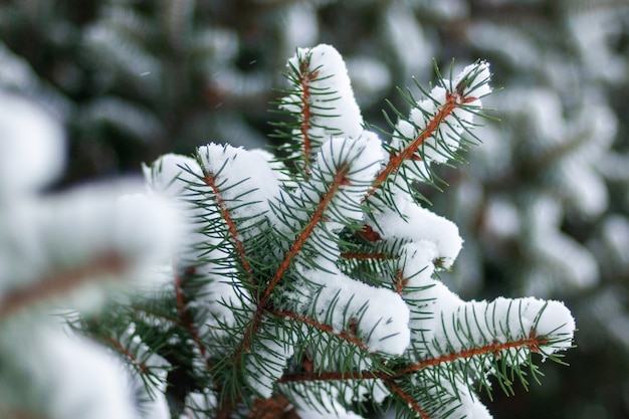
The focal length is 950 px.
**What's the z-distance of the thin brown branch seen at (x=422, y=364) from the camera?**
47.5 cm

